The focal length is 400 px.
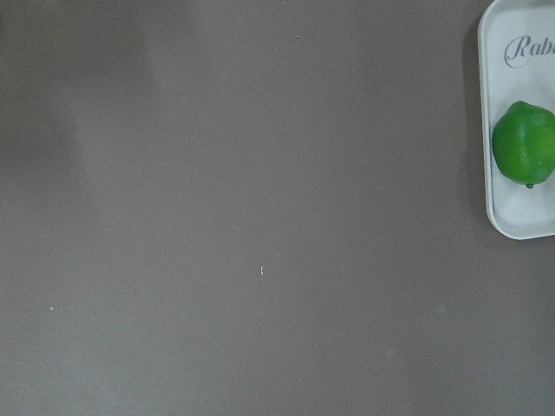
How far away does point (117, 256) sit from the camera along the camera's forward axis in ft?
1.150

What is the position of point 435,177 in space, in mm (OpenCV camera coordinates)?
(145, -31, 371)

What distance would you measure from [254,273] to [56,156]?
0.194 m

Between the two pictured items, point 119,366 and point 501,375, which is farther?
point 501,375

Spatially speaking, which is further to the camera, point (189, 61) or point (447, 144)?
point (447, 144)

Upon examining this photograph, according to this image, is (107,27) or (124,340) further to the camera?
(124,340)

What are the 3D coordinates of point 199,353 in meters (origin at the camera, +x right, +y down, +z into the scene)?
(-0.072, 0.131, 0.370)

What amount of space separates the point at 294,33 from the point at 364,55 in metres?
0.064

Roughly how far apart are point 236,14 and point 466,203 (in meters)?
0.266

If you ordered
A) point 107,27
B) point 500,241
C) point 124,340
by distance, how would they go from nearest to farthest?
point 107,27, point 124,340, point 500,241

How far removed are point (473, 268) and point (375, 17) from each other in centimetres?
24.8

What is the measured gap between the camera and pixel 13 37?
0.319 metres

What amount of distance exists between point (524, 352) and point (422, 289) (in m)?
0.132

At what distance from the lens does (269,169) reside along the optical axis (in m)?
0.354

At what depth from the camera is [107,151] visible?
338 millimetres

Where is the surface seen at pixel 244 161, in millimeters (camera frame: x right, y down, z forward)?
(-29, -42, 351)

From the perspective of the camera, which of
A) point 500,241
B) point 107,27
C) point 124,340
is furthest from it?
point 500,241

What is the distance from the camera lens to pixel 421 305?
0.387 metres

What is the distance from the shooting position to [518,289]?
0.396 meters

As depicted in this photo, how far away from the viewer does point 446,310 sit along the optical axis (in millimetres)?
390

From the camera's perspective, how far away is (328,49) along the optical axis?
13.60 inches

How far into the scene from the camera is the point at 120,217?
0.347 meters

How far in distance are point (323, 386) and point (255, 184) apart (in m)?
0.206
